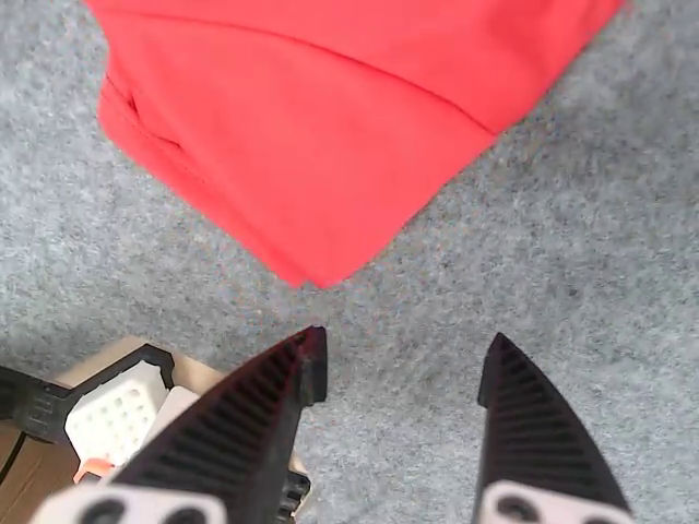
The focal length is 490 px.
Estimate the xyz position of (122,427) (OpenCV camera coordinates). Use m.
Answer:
(-0.115, 0.080, 0.240)

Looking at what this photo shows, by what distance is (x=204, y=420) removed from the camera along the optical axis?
94mm

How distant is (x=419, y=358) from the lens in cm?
23.5

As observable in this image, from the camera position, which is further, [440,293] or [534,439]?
[440,293]

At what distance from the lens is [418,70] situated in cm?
15.2

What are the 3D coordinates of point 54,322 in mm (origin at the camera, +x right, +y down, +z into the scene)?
(-147, 29, 237)

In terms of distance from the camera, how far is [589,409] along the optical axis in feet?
0.801

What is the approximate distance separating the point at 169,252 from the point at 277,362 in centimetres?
12.0

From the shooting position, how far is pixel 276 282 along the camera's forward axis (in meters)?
0.219

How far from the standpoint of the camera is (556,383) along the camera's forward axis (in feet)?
0.779

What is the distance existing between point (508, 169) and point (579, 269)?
0.182 feet

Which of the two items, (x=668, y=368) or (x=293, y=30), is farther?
(x=668, y=368)

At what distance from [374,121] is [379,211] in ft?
0.104

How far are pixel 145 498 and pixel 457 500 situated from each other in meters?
0.249

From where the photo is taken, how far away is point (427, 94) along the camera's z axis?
0.513 ft

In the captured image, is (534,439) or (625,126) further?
(625,126)

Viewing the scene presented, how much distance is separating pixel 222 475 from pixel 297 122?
0.380 ft

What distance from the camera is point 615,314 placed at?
0.218 metres

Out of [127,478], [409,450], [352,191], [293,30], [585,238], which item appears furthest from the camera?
[409,450]

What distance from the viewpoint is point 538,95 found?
0.533 ft

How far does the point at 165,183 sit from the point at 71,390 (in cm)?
13.6

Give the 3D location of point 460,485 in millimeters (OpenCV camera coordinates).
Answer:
(56, 124, 275)

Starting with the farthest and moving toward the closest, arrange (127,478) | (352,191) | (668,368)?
(668,368), (352,191), (127,478)
